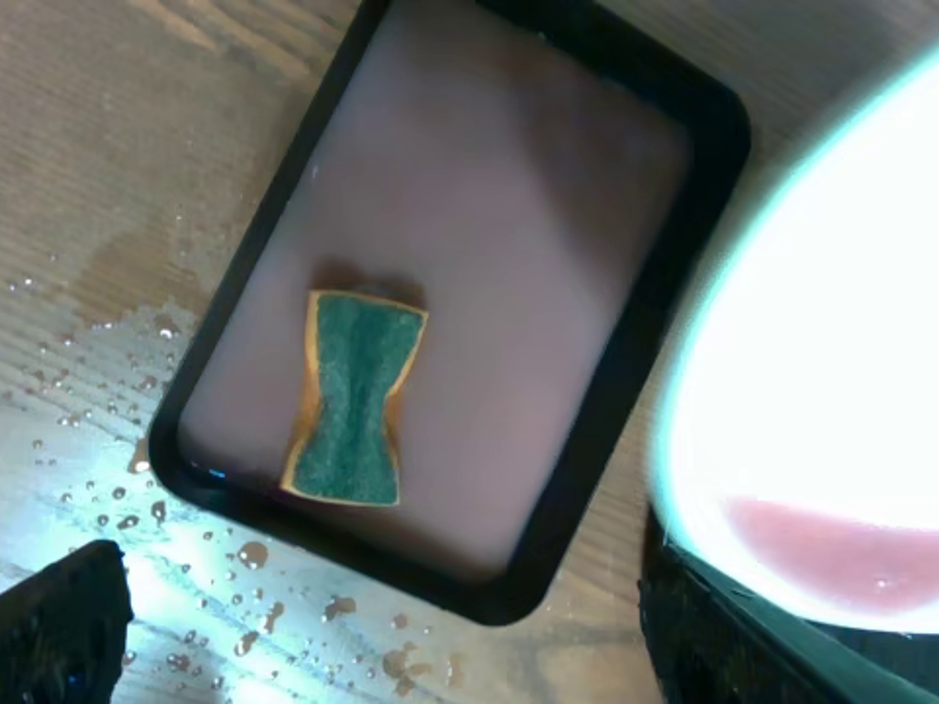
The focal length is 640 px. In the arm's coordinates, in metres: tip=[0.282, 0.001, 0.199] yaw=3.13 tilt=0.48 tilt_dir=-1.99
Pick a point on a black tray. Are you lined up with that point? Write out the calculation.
Black tray: pixel (662, 81)
Where the gripper would land: (294, 417)
Gap right in the picture ≈ 0.180 m
Gap up in the picture ≈ 0.167 m
Picture right, in the arm's axes = (cos(yaw), sin(yaw)) = (cos(3.13), sin(3.13)) = (-1.000, 0.012)
Picture up, in the arm's axes = (-sin(yaw), cos(yaw)) = (-0.012, -1.000)
Move = gap right * picture right + gap up * picture up = 0.180 * (-1.000, 0.012) + 0.167 * (-0.012, -1.000) = (-0.182, -0.165) m
New position = tip + move = (0.282, 0.001) + (-0.182, -0.165) = (0.100, -0.164) m
Length of the move = sqrt((-0.182)^2 + (-0.165)^2) = 0.246 m
Lined up (within 0.02 m)? 0.246 >= 0.02, so no
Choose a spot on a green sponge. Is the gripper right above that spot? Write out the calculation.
Green sponge: pixel (362, 335)
Where the gripper would land: (294, 417)
Gap right in the picture ≈ 0.028 m
Gap up in the picture ≈ 0.038 m
Picture right, in the arm's axes = (cos(yaw), sin(yaw)) = (cos(3.13), sin(3.13)) = (-1.000, 0.012)
Picture up, in the arm's axes = (-sin(yaw), cos(yaw)) = (-0.012, -1.000)
Move = gap right * picture right + gap up * picture up = 0.028 * (-1.000, 0.012) + 0.038 * (-0.012, -1.000) = (-0.028, -0.038) m
New position = tip + move = (0.282, 0.001) + (-0.028, -0.038) = (0.254, -0.037) m
Length of the move = sqrt((-0.028)^2 + (-0.038)^2) = 0.047 m
Lined up (within 0.02 m)? 0.047 >= 0.02, so no
